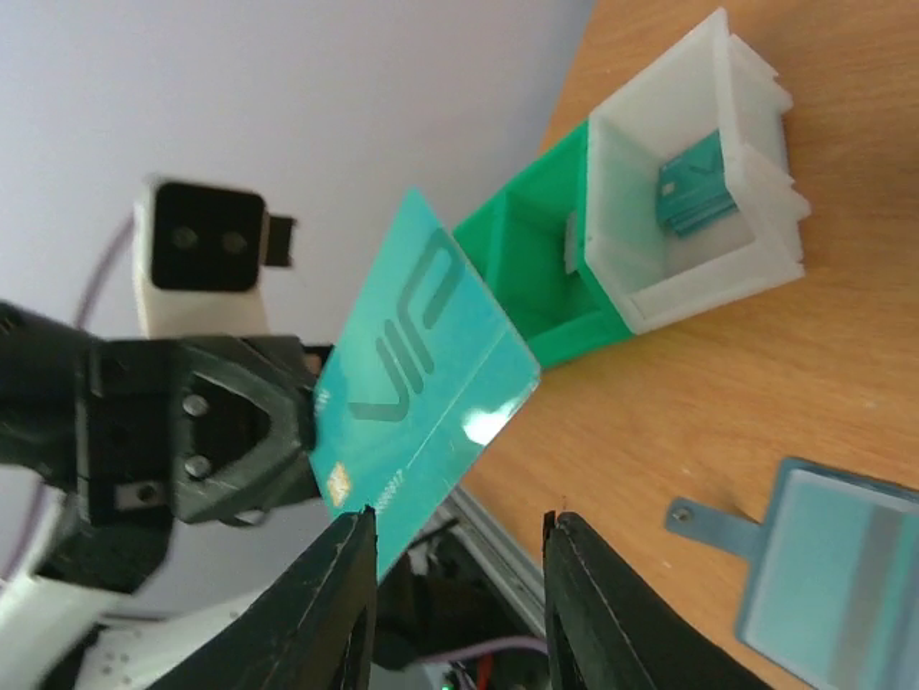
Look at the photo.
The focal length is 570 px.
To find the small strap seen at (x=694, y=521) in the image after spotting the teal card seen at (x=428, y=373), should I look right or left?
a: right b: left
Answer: a
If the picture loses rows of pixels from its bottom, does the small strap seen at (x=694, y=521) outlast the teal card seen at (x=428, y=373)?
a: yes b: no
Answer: b
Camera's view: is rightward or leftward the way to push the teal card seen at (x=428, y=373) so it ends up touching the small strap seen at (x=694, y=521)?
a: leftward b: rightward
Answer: b
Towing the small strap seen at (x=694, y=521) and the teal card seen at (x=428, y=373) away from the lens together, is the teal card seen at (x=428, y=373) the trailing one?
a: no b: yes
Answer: b
